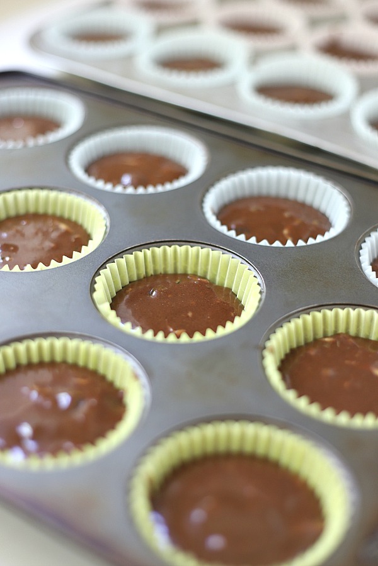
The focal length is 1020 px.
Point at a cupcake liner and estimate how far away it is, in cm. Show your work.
Location: (177, 263)
Endpoints: (94, 283), (259, 286)
Apparent size = √((259 − 94)² + (286 − 283)²) = 165 px
True size ≈ 7.1 cm
Depth = focal length × true size ÷ apparent size = 1020 × 7.1 ÷ 165 = 43.9 cm
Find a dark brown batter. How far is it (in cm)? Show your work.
Location: (176, 304)
Endpoints: (111, 302), (242, 306)
Apparent size = √((242 − 111)² + (306 − 302)²) = 131 px
True size ≈ 5.5 cm
Depth = focal length × true size ÷ apparent size = 1020 × 5.5 ÷ 131 = 42.8 cm
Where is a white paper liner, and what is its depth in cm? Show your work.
Location: (280, 189)
Endpoints: (206, 194), (348, 203)
Apparent size = √((348 − 206)² + (203 − 194)²) = 142 px
True size ≈ 6.8 cm
Depth = focal length × true size ÷ apparent size = 1020 × 6.8 ÷ 142 = 48.8 cm
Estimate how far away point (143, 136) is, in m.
0.524
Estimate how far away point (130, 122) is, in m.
0.531
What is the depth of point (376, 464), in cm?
35.3
